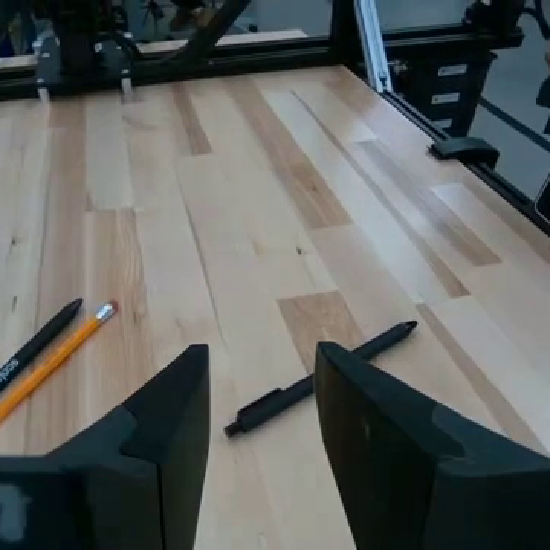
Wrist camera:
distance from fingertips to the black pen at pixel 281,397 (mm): 175
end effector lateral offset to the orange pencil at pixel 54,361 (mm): 114 to the left
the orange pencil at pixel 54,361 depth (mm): 304
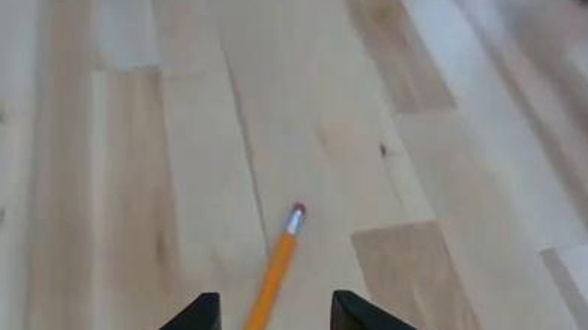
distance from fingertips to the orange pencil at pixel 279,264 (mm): 132
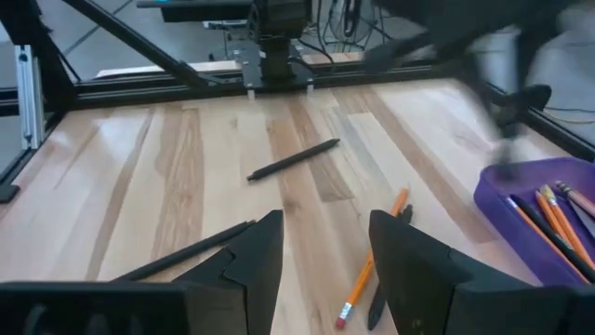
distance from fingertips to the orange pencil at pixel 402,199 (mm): 252
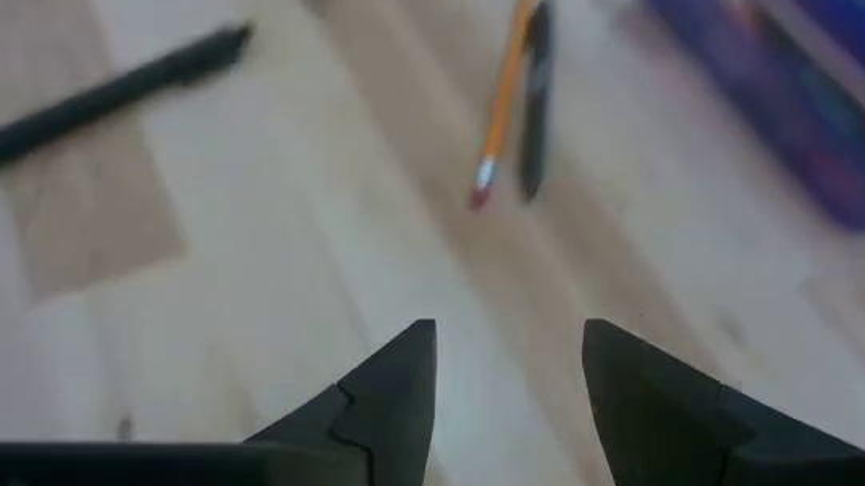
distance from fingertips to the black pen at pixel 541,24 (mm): 232
